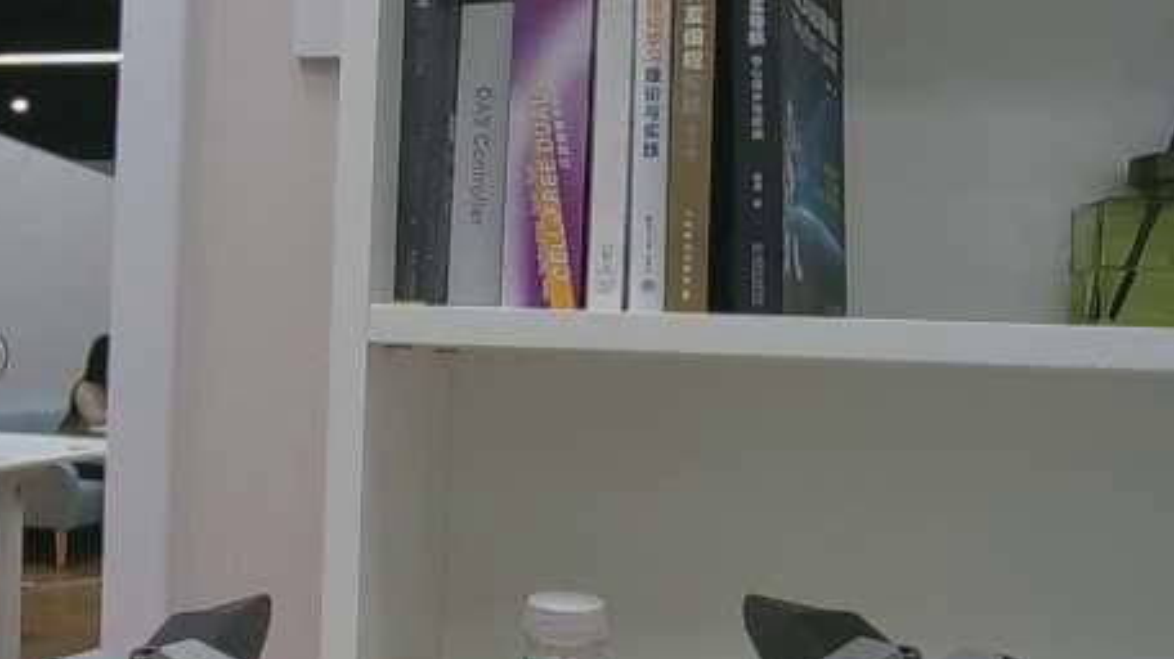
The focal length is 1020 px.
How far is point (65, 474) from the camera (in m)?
4.624
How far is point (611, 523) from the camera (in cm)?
69.4
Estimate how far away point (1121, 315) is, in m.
0.610
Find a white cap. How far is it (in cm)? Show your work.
Position in the image: (570, 619)
Edges: (526, 617), (606, 617)
Span in pixels = 606 − 526 = 80 px
Actual span ≈ 3.8 cm
Distance = focal length × actual span / span in pixels = 1020 × 3.8 / 80 = 48.5 cm
